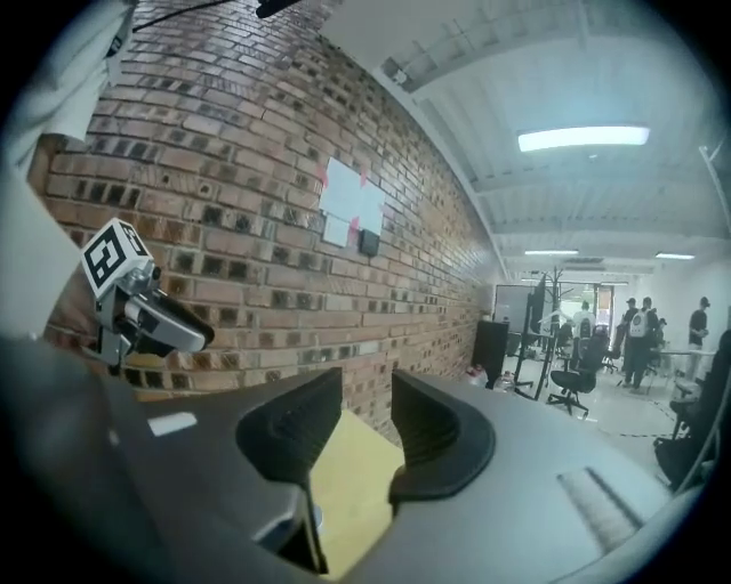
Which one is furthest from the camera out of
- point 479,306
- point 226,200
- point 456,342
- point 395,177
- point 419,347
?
point 479,306

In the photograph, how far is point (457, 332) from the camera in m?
1.480

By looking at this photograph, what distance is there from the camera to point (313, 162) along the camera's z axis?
49.5 centimetres

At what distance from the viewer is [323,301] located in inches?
21.96

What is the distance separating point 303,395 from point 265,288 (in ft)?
1.442

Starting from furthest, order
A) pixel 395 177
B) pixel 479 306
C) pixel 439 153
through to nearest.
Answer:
pixel 479 306 > pixel 439 153 > pixel 395 177

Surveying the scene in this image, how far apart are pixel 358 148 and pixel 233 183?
0.512 m

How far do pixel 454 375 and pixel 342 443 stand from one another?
1.544 m

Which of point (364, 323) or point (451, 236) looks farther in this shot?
point (451, 236)

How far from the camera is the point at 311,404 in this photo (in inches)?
2.86

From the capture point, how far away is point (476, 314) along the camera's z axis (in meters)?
1.997

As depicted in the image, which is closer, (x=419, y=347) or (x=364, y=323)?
(x=364, y=323)

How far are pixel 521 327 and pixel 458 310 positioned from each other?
5.925 ft

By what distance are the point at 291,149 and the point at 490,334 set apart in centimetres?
258.8

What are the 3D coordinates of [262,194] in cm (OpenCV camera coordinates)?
(-28.5, -25.0, 40.5)

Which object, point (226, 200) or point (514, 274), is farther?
point (514, 274)

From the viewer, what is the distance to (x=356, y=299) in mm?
652

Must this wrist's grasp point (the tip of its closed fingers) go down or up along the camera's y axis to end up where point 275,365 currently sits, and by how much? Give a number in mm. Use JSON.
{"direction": "down", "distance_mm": 188}

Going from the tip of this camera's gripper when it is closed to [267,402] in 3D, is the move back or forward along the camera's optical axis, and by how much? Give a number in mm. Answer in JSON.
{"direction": "back", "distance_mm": 54}

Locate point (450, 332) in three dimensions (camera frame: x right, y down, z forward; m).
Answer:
(0.721, 0.405, 1.347)

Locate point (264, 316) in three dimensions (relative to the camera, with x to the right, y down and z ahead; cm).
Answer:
(-27.8, 8.8, 43.3)

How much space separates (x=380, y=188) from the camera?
715mm

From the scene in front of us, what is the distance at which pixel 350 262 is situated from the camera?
0.623 meters

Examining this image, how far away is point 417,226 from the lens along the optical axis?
3.020ft

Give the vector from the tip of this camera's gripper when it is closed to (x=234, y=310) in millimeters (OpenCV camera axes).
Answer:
(-328, 14, 273)

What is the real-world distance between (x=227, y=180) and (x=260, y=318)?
38.2 cm

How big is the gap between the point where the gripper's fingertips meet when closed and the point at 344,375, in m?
0.605
